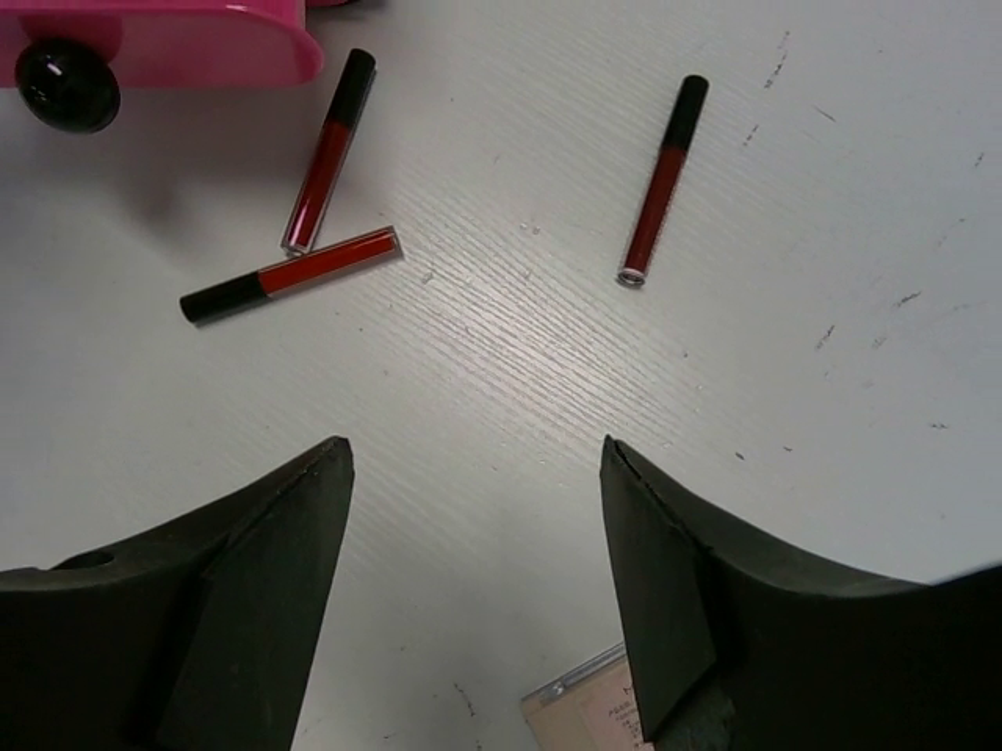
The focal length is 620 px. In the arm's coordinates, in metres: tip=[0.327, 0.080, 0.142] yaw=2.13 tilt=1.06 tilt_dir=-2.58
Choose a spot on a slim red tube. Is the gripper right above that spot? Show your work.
Slim red tube: pixel (360, 69)
Spot straight below the gripper: (490, 470)
Offset right in the picture ≈ -0.064 m
Offset up in the picture ≈ 0.191 m
Picture right, in the arm's axes = (cos(yaw), sin(yaw)) = (cos(2.13), sin(2.13)) = (-0.531, 0.848)
Picture up, in the arm's axes = (-sin(yaw), cos(yaw)) = (-0.848, -0.531)
Move = offset right × picture right + offset up × picture up = -0.064 × (-0.531, 0.848) + 0.191 × (-0.848, -0.531) = (-0.128, -0.156) m
Goal = tip + move = (0.327, 0.080) + (-0.128, -0.156) = (0.199, -0.076) m
Length of the move = √((-0.128)² + (-0.156)²) = 0.202 m
Lined up (within 0.02 m)? 0.202 ≥ 0.02, so no
